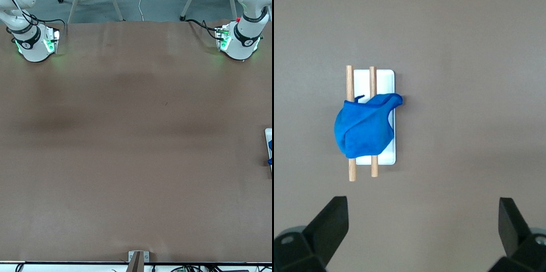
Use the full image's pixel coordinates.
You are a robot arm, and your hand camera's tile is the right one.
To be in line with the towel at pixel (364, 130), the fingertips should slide 14.5 centimetres left.
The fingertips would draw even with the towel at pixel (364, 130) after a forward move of 36.5 centimetres.
